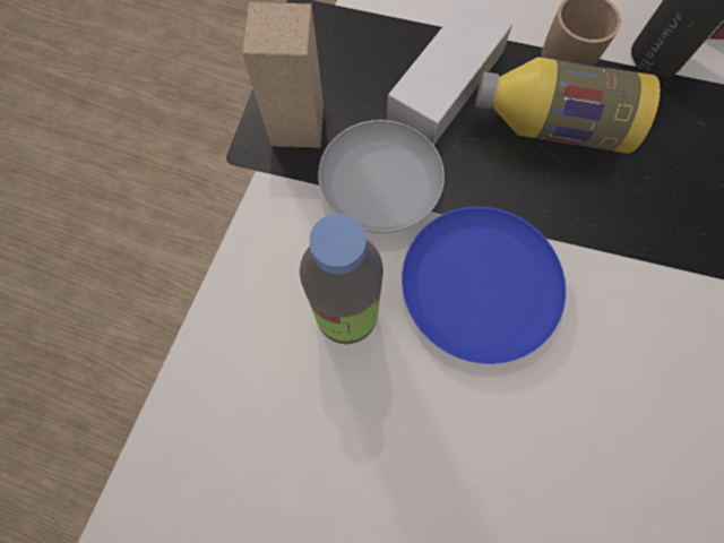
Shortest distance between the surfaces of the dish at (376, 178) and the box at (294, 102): 1.3 cm
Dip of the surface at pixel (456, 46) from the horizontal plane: 0°
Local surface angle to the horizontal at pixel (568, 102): 38°
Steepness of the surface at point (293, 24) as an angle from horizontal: 0°
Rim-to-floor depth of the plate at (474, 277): 1.0 cm
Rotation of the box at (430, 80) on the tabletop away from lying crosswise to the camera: 55°
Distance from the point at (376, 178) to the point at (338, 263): 21.7 cm
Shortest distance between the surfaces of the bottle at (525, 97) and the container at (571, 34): 1.9 cm
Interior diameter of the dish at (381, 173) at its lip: 10.9 cm
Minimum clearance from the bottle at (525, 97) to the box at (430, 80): 0.5 cm
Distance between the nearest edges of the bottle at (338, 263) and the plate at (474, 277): 2.2 cm
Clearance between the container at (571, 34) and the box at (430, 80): 3.6 cm
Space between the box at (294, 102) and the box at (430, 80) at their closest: 6.2 cm
